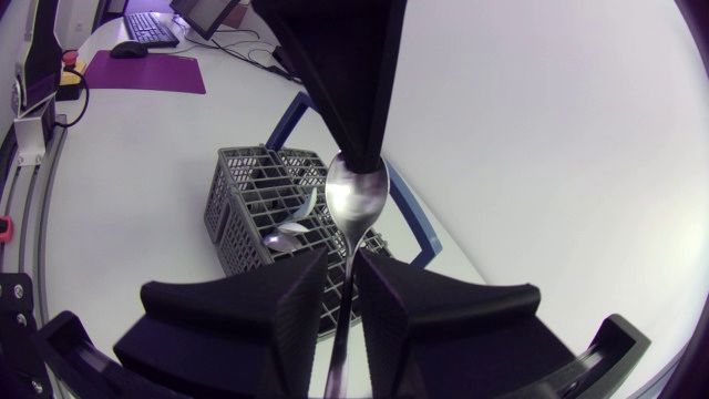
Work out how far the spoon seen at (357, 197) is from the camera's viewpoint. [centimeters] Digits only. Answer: 11.6
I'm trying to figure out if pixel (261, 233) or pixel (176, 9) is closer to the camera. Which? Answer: pixel (261, 233)
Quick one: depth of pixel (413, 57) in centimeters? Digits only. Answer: 76.2
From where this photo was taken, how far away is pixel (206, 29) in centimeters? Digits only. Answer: 62.2
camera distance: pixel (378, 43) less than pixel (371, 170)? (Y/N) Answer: Y
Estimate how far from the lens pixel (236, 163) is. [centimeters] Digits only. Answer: 26.3
